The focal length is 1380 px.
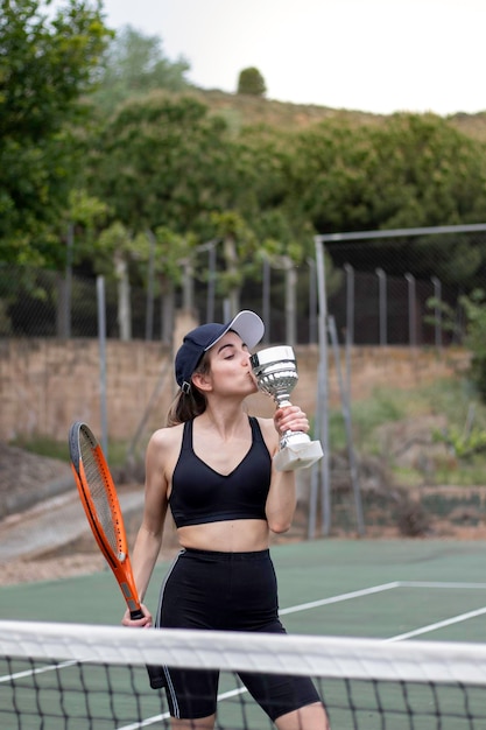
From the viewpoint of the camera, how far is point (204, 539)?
13.0ft

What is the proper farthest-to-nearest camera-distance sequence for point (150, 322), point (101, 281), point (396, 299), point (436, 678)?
point (396, 299) → point (150, 322) → point (101, 281) → point (436, 678)

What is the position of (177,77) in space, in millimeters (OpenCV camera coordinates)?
(-3159, -13905, 66688)

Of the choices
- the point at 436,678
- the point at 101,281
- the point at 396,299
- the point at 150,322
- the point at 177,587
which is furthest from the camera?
the point at 396,299

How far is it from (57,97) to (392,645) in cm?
1367

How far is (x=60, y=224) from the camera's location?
18.4m

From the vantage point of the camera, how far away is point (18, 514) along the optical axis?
16906 millimetres

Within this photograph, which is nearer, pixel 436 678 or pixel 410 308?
pixel 436 678

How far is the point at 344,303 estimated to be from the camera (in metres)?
23.8

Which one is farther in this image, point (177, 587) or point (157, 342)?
point (157, 342)

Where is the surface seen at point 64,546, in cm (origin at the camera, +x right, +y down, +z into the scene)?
(-195, 199, 1509)

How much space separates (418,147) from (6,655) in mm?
44296

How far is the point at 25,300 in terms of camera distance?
56.4 ft

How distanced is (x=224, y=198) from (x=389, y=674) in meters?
37.9

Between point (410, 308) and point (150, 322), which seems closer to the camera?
point (150, 322)

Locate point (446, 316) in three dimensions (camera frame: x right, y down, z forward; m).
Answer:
(4.05, -0.96, 27.36)

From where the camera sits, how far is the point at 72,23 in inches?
632

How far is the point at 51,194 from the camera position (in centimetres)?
1656

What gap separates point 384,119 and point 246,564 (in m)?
46.8

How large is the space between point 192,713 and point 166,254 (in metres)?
22.7

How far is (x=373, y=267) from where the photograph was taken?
3428 centimetres

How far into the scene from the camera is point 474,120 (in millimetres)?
68688

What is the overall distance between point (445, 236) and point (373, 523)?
770 inches
